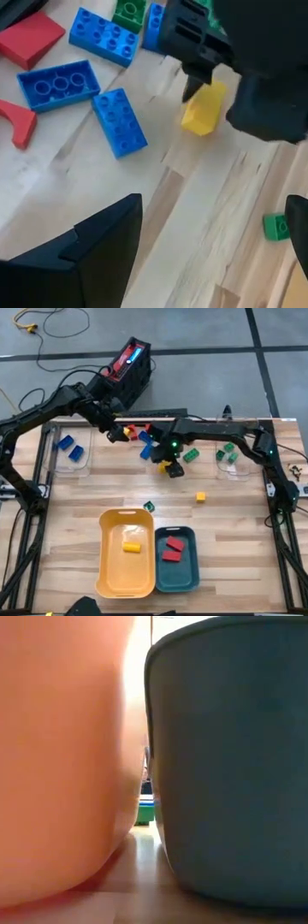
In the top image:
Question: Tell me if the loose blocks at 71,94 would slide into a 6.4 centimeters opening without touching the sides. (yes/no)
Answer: yes

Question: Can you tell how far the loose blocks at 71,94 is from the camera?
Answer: 26.3 centimeters

